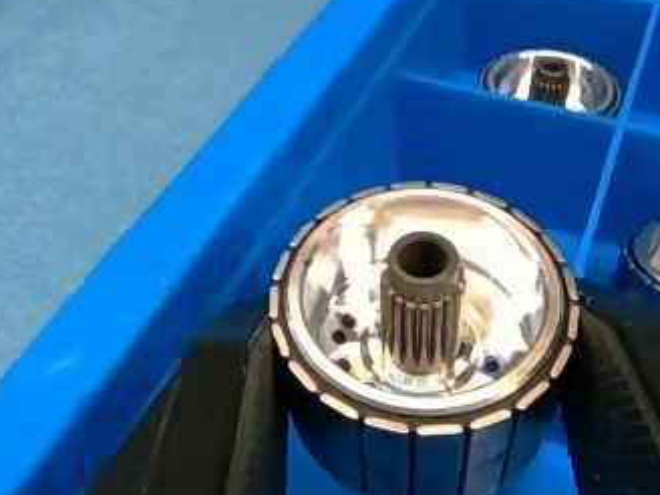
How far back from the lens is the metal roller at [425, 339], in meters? About 0.089 m.
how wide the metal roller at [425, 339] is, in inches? Approximately 1.3 in.
